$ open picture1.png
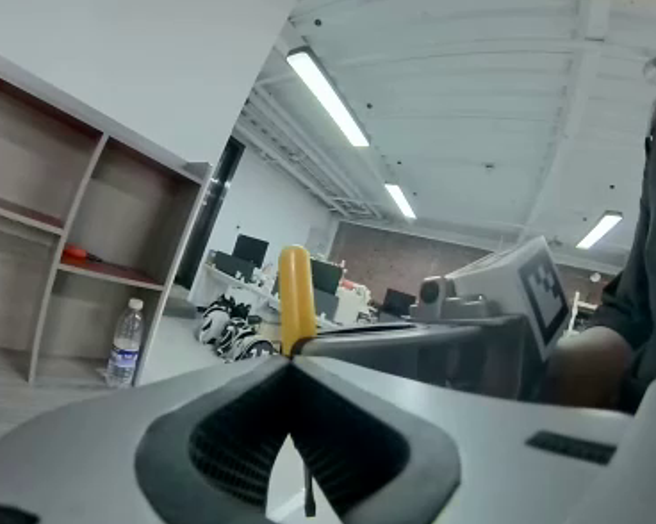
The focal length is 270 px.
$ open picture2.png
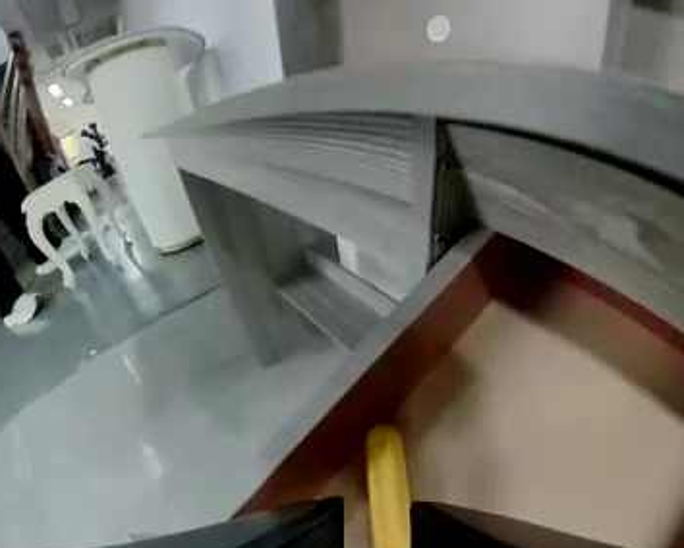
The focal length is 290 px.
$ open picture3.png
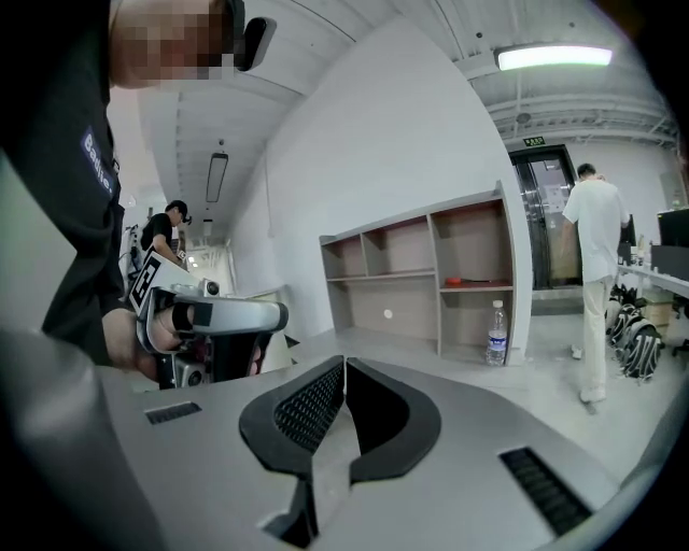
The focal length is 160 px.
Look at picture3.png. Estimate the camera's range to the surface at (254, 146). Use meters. around 1.53 metres
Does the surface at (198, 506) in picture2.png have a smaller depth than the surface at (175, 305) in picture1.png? yes
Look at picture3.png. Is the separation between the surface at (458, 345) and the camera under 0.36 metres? no
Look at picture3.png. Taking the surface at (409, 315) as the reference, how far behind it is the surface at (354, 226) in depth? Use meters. around 0.14 metres
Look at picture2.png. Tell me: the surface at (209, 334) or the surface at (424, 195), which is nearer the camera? the surface at (424, 195)
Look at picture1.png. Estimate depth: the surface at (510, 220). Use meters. around 4.10 metres
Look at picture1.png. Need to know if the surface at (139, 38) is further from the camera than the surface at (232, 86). no
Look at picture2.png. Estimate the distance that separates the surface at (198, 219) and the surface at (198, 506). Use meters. around 0.69 metres
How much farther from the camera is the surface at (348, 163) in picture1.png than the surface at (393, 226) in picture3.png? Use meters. 3.27 metres
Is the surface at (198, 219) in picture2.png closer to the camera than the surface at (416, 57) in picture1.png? yes
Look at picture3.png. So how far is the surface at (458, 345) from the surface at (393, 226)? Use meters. around 0.57 metres
